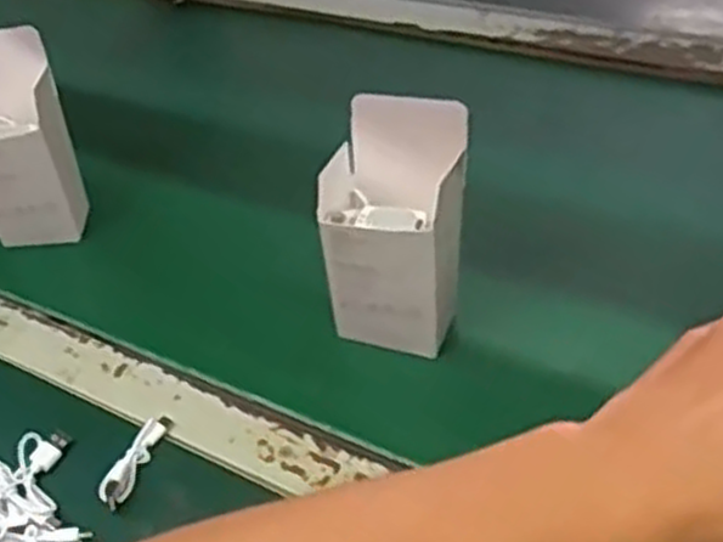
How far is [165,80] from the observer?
0.825 metres

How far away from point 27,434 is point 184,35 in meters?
0.480

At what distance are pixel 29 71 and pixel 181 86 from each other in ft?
0.733

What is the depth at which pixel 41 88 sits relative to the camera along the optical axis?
1.975ft

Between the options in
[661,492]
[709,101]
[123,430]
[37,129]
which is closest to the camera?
[661,492]

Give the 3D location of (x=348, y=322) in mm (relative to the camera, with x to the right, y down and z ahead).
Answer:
(-11, 31, 580)

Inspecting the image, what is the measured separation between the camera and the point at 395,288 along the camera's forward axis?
55.2cm

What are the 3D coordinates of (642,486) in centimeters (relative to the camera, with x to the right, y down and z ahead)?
(9.4, 7.6, 35.5)

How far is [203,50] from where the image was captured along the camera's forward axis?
34.02 inches

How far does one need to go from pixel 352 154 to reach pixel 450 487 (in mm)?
236

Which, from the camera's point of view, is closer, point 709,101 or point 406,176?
point 406,176

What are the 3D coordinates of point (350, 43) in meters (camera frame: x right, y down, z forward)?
(-0.014, -0.197, 0.841)

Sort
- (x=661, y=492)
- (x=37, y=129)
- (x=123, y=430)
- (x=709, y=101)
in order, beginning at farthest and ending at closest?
(x=709, y=101) > (x=37, y=129) > (x=123, y=430) > (x=661, y=492)

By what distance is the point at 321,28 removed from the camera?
860 millimetres

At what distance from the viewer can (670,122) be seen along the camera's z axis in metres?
0.733

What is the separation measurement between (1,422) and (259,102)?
387 millimetres

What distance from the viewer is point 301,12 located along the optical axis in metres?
0.862

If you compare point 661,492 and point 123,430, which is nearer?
point 661,492

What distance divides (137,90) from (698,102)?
0.432 m

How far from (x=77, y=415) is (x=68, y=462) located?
0.031 metres

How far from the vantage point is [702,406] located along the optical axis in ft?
1.222

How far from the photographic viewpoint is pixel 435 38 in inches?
32.25
